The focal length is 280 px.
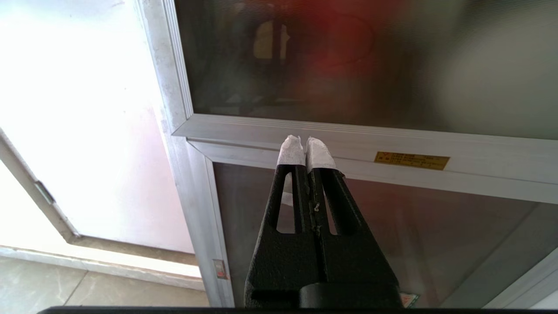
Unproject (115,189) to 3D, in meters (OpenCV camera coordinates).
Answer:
(-0.504, 0.096, 0.860)

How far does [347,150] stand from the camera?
13.98 inches

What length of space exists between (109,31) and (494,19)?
24.14 inches

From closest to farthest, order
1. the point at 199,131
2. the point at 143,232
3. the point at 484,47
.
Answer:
the point at 484,47
the point at 199,131
the point at 143,232

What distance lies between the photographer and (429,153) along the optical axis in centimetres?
33.6

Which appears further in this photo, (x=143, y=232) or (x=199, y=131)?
(x=143, y=232)

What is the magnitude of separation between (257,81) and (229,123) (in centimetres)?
7.1

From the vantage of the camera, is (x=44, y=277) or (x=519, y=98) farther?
(x=44, y=277)

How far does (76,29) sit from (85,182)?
1.608 ft

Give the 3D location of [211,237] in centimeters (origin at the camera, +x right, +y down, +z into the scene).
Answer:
(-13.1, 15.0, 53.8)

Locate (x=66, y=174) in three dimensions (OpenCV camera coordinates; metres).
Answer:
(-0.648, 0.049, 0.847)

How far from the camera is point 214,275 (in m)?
0.639

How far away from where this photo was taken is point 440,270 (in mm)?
490

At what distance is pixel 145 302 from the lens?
1097 mm

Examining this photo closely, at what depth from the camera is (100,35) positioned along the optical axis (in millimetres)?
550

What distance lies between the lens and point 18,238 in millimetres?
1099

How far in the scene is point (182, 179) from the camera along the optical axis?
446 mm

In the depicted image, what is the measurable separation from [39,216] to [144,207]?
16.31 inches

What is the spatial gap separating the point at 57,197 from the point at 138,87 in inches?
24.32

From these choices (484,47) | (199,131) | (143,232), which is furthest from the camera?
(143,232)

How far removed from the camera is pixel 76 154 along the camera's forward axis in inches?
30.78

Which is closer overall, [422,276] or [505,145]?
[505,145]

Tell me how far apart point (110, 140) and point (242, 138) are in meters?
0.520
